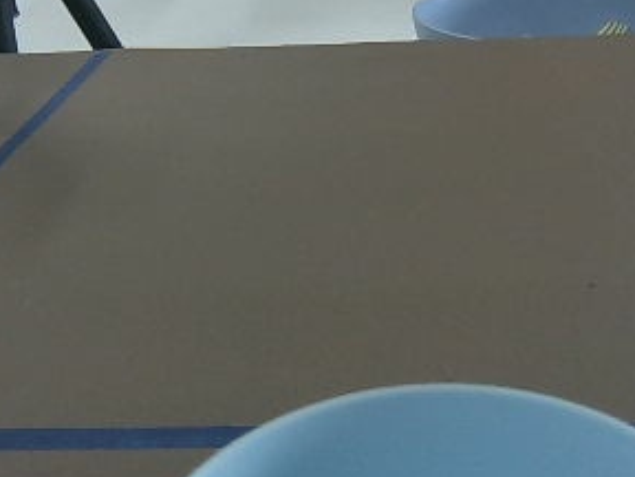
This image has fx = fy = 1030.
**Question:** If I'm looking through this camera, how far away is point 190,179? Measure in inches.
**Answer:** 18.6 inches

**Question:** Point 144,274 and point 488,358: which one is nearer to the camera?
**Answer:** Point 488,358

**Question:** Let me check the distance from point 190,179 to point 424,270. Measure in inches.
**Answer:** 5.5 inches

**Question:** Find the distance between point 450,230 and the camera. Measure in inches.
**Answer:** 16.1 inches

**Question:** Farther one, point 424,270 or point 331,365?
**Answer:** Point 424,270

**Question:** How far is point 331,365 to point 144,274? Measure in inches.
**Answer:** 3.8 inches

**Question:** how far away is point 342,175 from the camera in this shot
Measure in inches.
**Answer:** 18.4 inches

